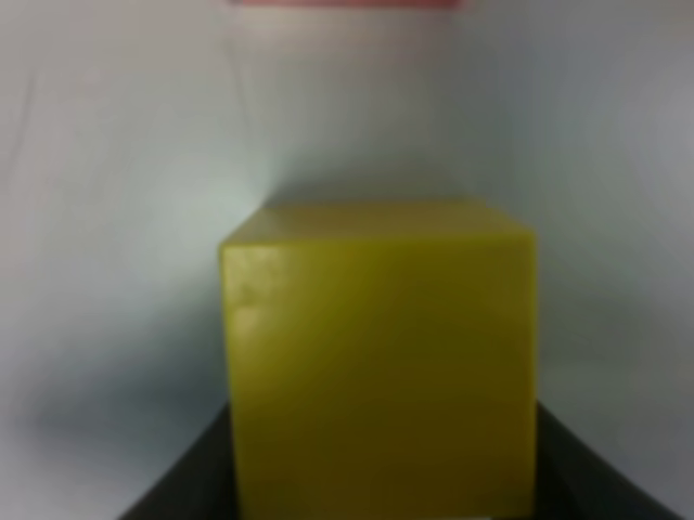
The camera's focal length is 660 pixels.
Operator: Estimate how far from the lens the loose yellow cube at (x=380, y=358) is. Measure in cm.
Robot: 9.2 cm
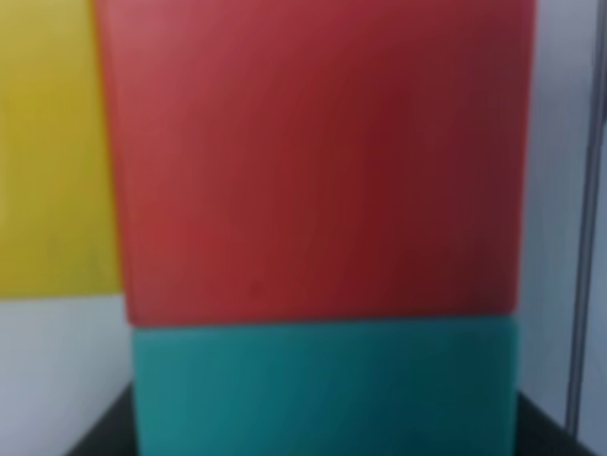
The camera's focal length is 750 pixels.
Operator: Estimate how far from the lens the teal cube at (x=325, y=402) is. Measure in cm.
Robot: 8.5 cm
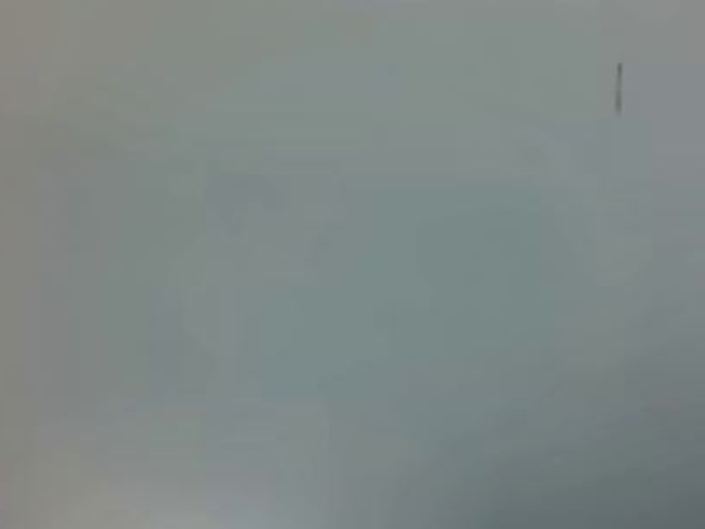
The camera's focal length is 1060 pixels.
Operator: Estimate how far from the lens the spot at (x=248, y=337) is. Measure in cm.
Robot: 36.2 cm
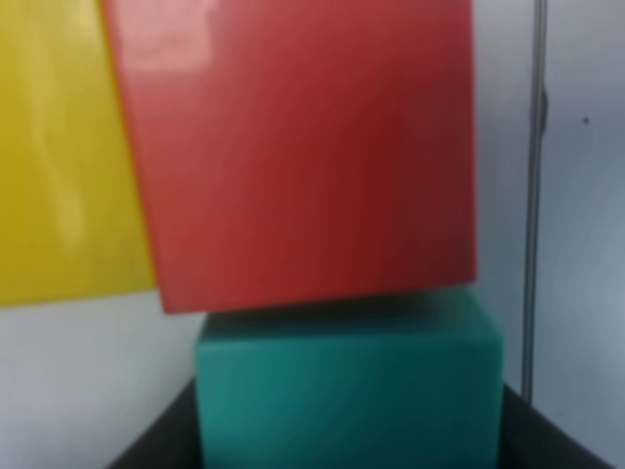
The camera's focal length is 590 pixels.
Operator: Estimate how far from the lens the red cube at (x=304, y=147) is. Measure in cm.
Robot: 7.7 cm
